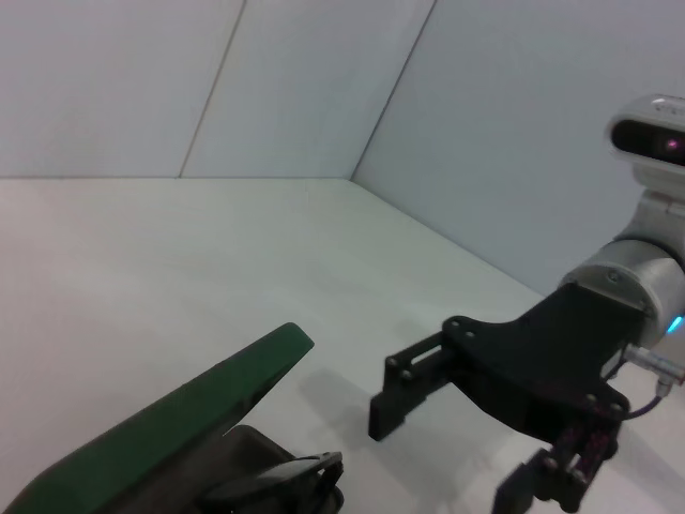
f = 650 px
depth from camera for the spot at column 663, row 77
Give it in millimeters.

784

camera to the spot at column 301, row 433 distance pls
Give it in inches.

14.6

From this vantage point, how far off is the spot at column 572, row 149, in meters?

0.837

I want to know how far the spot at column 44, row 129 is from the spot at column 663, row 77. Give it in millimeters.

686

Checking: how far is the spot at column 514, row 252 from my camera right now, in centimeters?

88.8

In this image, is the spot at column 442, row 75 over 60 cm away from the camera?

yes

